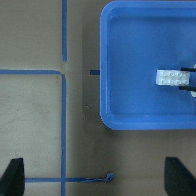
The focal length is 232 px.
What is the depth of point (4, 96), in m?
0.497
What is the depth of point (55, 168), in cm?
51.4
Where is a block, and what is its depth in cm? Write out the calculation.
Position in the image: (173, 77)
Opposite edges: (156, 77), (189, 79)
Apparent size = √((189 - 156)² + (79 - 77)²) = 33 px
Real size ≈ 6.7 cm
Depth = focal length × real size / apparent size = 232 × 6.7 / 33 = 47.1 cm
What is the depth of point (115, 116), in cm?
50.0
